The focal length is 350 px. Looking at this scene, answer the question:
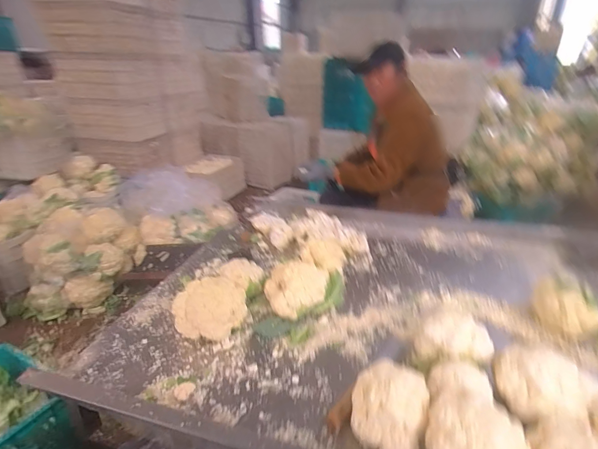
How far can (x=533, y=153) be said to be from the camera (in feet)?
5.668

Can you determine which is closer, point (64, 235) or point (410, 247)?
point (410, 247)

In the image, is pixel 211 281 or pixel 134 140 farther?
pixel 134 140

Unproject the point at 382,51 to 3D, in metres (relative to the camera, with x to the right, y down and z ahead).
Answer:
(0.342, -0.696, 1.378)

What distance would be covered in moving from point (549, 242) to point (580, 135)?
1153mm

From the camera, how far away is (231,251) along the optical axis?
1.292 m

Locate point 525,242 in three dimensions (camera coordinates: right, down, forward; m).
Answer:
(0.844, 0.067, 1.235)

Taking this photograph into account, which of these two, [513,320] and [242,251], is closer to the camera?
[513,320]

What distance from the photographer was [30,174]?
7.043ft

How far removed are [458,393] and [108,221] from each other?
1.525m

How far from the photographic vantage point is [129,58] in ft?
7.035

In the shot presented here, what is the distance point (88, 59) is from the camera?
6.856 ft

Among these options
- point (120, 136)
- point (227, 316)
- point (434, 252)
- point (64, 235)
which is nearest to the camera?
point (227, 316)

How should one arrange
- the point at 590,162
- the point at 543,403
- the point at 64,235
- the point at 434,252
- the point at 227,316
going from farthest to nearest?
the point at 590,162, the point at 64,235, the point at 434,252, the point at 227,316, the point at 543,403

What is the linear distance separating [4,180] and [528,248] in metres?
2.766

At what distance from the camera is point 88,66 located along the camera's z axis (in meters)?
2.094

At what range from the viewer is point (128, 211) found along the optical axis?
170.5 cm

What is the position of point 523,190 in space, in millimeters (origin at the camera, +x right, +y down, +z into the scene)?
(1216, -182, 1797)

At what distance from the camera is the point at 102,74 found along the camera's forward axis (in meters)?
2.120

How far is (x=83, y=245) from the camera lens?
62.74 inches

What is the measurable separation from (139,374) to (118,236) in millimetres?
956

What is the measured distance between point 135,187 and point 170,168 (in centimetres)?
17.8

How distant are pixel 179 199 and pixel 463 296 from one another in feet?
3.998
